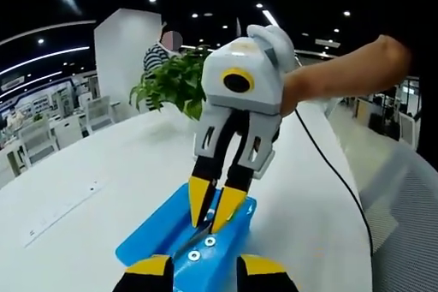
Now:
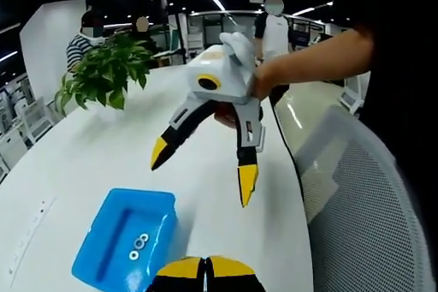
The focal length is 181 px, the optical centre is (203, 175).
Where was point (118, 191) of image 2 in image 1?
hidden
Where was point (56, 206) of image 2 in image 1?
[109, 189]
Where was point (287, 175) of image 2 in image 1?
[354, 207]
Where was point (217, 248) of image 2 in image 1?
[289, 264]
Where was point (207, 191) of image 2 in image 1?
[281, 208]
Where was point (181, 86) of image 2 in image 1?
hidden
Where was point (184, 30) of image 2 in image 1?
hidden
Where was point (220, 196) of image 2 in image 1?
[294, 215]
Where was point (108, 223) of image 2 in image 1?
[172, 215]
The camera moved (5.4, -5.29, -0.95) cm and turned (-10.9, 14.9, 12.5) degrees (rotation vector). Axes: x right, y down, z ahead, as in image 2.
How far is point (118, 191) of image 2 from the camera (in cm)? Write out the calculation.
Match in image 1: hidden, so can't triangulate
Depth by eye ~ 28.5 cm
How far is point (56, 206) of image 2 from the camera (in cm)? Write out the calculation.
Match in image 1: (109, 189)
Lens distortion: too large to triangulate
Depth by eye ~ 33.1 cm
